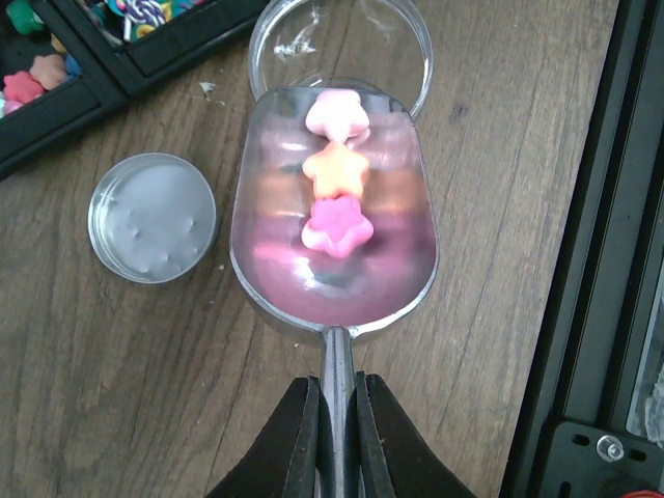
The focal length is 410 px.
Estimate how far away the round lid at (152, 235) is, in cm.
28.0
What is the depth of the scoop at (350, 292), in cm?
10.5
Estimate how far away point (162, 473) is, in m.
0.269
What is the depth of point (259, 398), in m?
0.270
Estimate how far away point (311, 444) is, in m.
0.068
